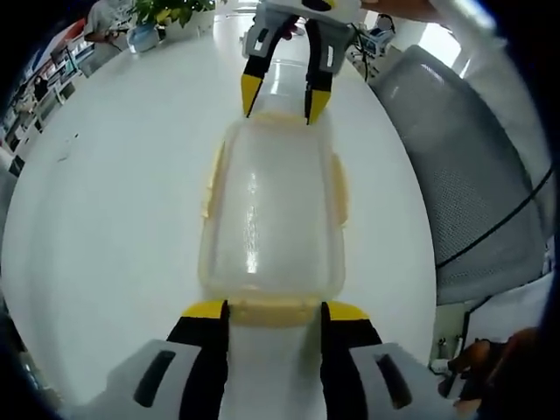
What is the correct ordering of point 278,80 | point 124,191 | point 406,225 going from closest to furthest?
point 124,191 → point 406,225 → point 278,80

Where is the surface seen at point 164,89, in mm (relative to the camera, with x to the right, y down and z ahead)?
(-192, -216, 216)

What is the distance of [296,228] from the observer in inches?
5.95

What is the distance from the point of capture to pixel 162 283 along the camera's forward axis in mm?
121

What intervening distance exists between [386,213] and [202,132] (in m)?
0.217

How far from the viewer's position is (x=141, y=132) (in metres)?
0.175

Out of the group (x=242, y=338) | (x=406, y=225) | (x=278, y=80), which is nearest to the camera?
(x=242, y=338)

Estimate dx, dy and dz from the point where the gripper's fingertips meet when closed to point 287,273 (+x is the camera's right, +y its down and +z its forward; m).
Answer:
(0.010, -0.007, 0.013)

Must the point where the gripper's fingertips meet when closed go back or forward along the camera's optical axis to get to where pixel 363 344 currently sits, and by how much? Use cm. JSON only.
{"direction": "back", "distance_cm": 6.8}

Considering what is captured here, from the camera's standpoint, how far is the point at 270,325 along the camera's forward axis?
0.395 ft

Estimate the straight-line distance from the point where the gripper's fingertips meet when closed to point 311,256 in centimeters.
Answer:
4.0

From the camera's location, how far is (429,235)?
17.0cm

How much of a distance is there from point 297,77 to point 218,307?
34.1cm

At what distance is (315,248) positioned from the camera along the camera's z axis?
147 mm

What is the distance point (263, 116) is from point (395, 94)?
298mm

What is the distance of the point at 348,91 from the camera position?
26.1cm

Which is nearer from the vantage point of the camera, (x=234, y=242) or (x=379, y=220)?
(x=234, y=242)

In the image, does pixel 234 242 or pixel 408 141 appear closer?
pixel 234 242

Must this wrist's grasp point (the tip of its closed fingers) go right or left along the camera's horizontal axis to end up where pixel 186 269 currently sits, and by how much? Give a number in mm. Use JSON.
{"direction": "left", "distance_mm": 68}

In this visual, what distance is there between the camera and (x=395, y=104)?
0.886 ft

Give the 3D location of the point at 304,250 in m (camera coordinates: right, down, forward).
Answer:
(0.021, 0.027, 0.145)

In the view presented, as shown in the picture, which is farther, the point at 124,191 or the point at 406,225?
the point at 406,225

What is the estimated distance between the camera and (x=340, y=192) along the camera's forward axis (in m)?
0.170

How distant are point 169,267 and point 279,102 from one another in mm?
229

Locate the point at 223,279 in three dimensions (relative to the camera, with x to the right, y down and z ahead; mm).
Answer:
(-40, 47, 129)

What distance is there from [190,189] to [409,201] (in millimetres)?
241

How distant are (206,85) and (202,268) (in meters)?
0.267
